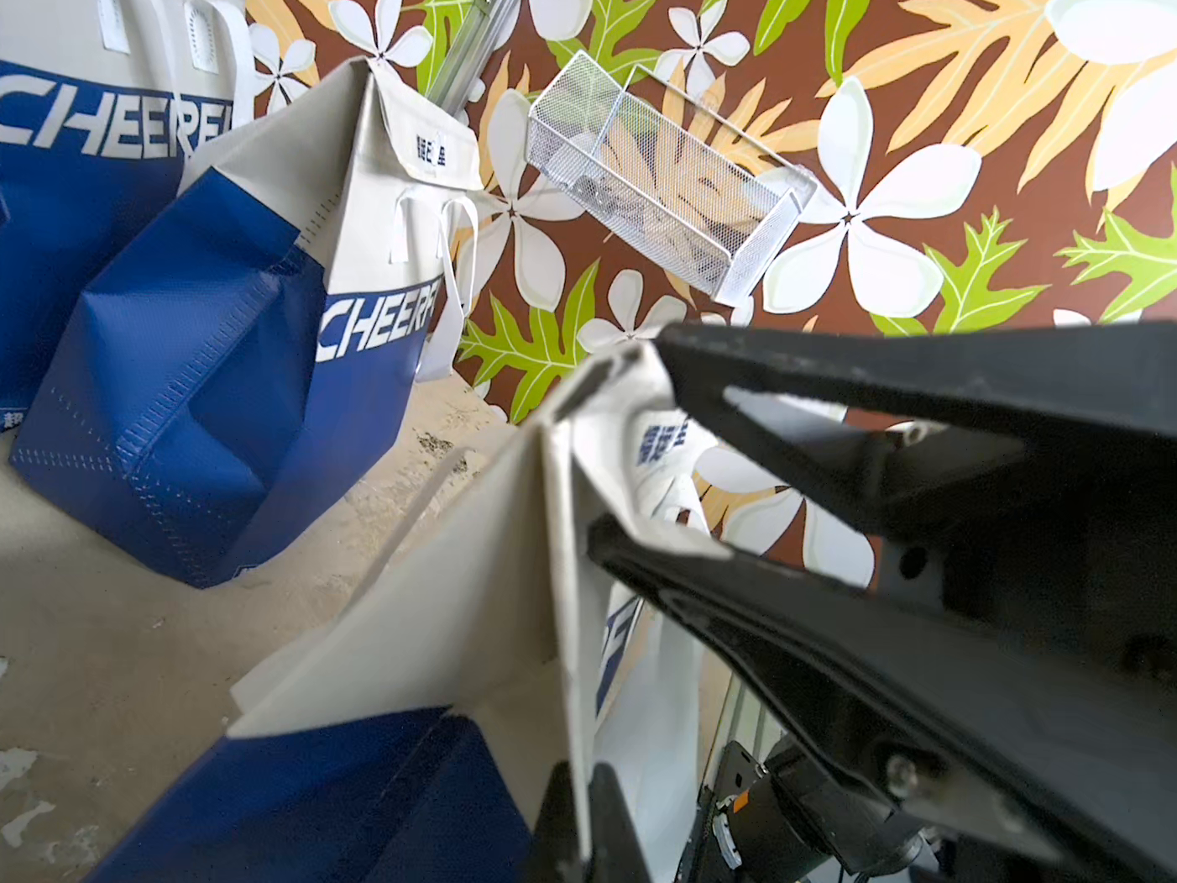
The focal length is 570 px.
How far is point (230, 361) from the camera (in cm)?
28.0
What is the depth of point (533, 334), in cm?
77.4
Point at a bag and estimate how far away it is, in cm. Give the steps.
Pixel: (222, 400)
Edges: (103, 534), (444, 114)
Span in the image = sqrt((444 - 103)^2 + (534 - 114)^2) = 541 px
True span ≈ 27.9 cm
Depth = focal length * true span / span in the image = 570 * 27.9 / 541 = 29.4 cm
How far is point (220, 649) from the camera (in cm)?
30.0
